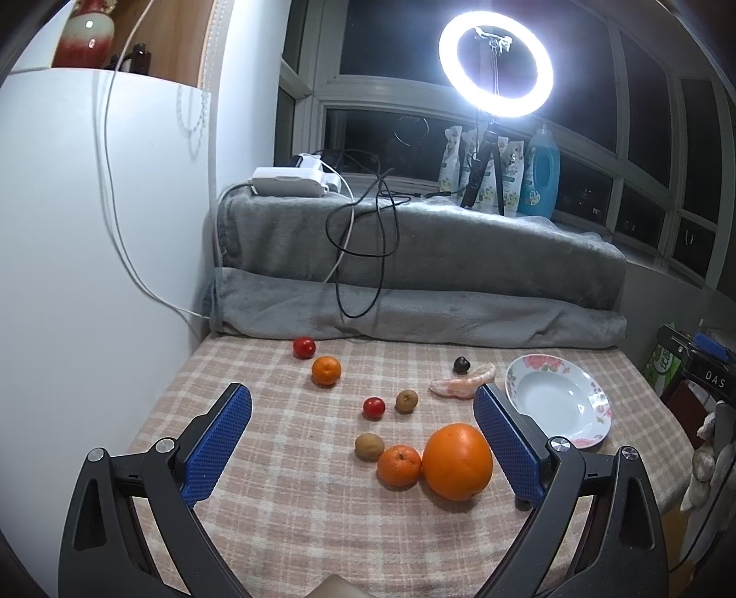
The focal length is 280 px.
The depth at the point at x=251, y=152 is fifty centimetres.
The depth at the point at x=548, y=156 is fifty-nine centimetres.
The depth at the point at x=544, y=514 is four centimetres.
The depth at the point at x=131, y=352 is twenty-four centimetres.
